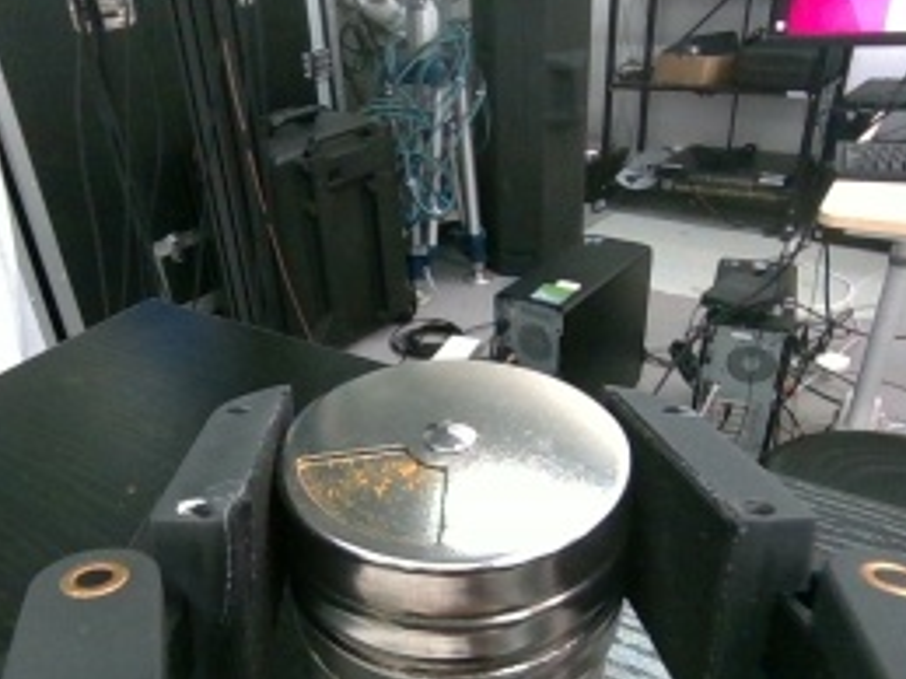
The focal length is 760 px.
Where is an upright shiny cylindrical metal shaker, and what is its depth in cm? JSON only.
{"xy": [453, 565], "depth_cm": 6.7}
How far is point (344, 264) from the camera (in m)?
2.00
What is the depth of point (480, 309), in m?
2.33
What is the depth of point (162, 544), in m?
0.07
